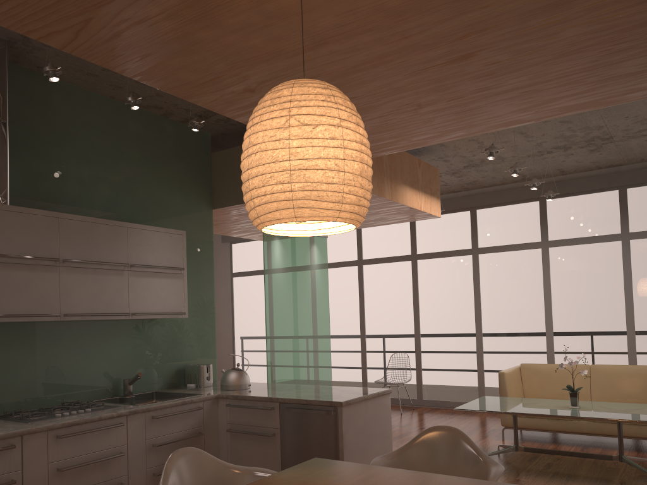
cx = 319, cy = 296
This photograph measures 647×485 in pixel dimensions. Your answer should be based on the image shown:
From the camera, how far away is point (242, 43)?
264 cm

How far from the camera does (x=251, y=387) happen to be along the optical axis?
4.92 metres

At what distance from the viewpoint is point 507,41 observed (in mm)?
2702

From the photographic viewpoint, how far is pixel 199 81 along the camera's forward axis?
120 inches

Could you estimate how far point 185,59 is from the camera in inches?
109

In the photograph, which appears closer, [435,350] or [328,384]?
[328,384]

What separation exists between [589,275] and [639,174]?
4.75 feet

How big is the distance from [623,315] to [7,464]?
23.8 feet

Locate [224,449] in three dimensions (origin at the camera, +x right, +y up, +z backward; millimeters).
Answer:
(-768, -1241, -4512)

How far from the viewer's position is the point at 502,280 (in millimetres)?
8347

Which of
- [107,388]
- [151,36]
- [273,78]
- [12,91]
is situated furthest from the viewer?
[107,388]

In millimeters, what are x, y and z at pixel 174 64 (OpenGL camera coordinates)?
(-734, 1177, -2820)

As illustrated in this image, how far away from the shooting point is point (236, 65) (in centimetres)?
286

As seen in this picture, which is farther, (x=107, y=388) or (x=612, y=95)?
(x=107, y=388)

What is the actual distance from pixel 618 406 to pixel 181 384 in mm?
4113

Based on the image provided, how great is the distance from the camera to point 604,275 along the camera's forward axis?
7576 millimetres

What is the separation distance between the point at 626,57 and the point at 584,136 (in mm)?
3522

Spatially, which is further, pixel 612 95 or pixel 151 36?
pixel 612 95

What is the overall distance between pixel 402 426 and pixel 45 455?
16.6 ft

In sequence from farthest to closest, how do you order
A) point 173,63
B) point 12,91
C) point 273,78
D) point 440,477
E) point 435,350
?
point 435,350 → point 12,91 → point 273,78 → point 173,63 → point 440,477

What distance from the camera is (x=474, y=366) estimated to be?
8572mm

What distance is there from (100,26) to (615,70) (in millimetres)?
2669

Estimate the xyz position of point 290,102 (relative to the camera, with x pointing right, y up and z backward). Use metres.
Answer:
(-0.08, 0.55, -1.59)
